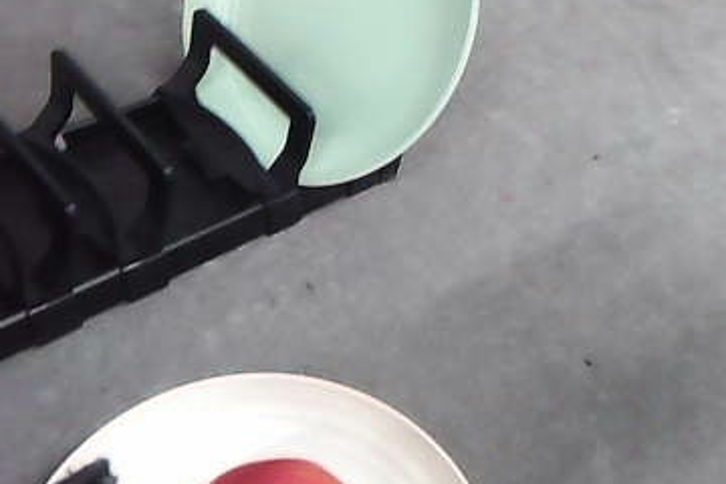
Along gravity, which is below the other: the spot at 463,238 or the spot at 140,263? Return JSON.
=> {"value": "spot at 463,238"}
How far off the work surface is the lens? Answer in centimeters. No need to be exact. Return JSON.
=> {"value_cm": 40}
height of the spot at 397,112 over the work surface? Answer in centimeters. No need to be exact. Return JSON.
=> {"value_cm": 7}
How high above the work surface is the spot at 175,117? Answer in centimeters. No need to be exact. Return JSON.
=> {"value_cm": 2}
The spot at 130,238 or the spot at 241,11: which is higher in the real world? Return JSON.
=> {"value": "spot at 241,11"}
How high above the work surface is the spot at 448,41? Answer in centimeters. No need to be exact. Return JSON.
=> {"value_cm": 11}
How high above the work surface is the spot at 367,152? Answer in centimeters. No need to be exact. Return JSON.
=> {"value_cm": 5}
